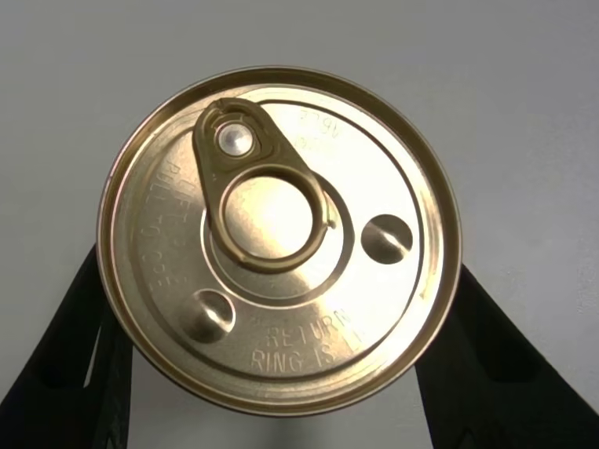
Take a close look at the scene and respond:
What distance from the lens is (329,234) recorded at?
9.6cm

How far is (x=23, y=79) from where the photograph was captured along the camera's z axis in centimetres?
19.8

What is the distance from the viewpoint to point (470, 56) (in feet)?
0.654

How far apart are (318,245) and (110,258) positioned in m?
0.038

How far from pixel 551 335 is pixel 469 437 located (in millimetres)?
93

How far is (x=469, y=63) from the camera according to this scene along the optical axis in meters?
0.198

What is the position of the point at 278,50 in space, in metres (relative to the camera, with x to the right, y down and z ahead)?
(-0.009, -0.067, 0.201)

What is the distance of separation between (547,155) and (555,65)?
1.38 inches

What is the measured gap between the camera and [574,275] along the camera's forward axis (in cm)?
17.7

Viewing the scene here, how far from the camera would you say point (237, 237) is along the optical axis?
9.2 cm

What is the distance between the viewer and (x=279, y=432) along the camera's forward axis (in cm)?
16.2

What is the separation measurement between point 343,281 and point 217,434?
0.312 ft

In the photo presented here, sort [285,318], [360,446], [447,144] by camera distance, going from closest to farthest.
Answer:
[285,318] < [360,446] < [447,144]

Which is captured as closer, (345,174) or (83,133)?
(345,174)

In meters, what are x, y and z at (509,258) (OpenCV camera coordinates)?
(0.068, 0.012, 0.178)

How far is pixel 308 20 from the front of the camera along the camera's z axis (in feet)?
0.670

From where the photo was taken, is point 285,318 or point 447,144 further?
point 447,144

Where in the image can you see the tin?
(279, 239)
